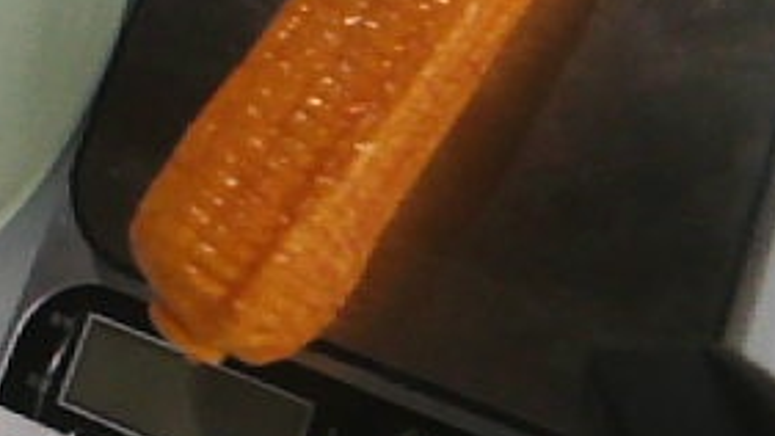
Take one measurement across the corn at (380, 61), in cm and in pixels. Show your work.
Physical size ≈ 3.9 cm
Endpoints: (290, 1), (459, 114)
Size in pixels = √((459 − 290)² + (114 − 1)²) = 203 px
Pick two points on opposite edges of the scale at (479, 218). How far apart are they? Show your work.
Physical size ≈ 14.0 cm
Endpoints: (94, 105), (745, 297)
Size in pixels = √((745 − 94)² + (297 − 105)²) = 679 px
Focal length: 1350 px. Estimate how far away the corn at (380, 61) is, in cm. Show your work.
Distance = focal length × physical size ÷ size in pixels = 1350 × 3.9 ÷ 203 = 25.9 cm
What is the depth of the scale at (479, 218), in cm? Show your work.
Distance = focal length × physical size ÷ size in pixels = 1350 × 14.0 ÷ 679 = 27.8 cm
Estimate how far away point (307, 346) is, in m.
0.290
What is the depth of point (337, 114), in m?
0.250
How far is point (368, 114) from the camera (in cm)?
25.0
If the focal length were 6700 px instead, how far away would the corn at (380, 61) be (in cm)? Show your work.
Distance = focal length × physical size ÷ size in pixels = 6700 × 3.9 ÷ 203 = 128.7 cm
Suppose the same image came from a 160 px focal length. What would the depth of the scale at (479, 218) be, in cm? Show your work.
Distance = focal length × physical size ÷ size in pixels = 160 × 14.0 ÷ 679 = 3.3 cm
